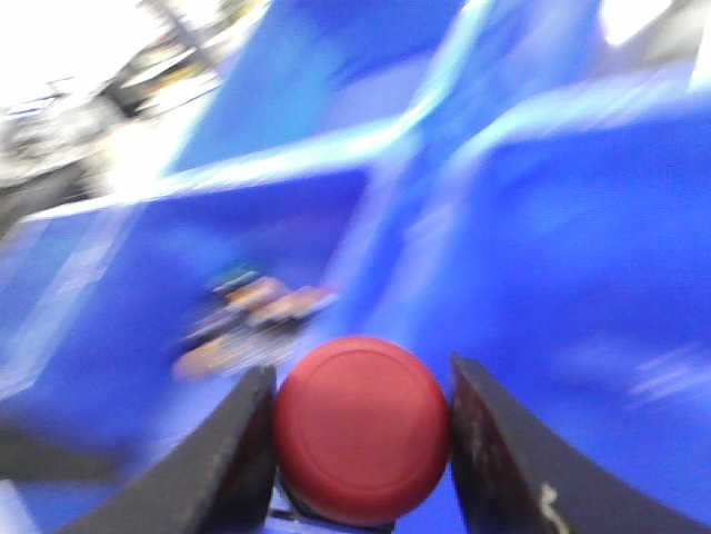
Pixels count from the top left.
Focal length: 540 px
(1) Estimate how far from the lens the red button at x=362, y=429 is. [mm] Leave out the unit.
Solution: 101
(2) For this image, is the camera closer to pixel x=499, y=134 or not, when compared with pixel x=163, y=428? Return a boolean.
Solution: true
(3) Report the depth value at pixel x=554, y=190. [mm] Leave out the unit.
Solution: 288
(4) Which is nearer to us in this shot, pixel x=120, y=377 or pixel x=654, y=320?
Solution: pixel x=654, y=320
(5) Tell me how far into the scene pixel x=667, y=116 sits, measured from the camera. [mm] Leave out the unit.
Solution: 216
